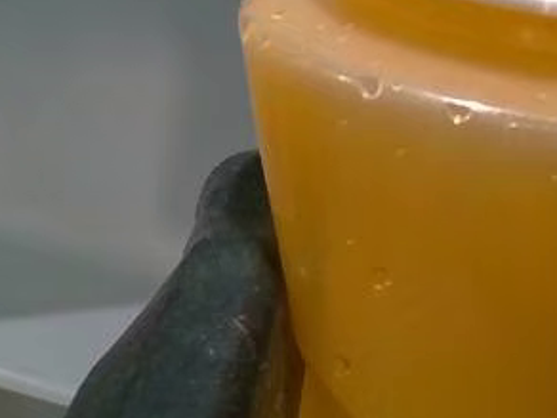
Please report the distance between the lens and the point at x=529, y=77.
about 5.8 cm
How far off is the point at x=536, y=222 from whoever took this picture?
about 5.8 cm
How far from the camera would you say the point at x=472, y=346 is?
about 6.8 cm
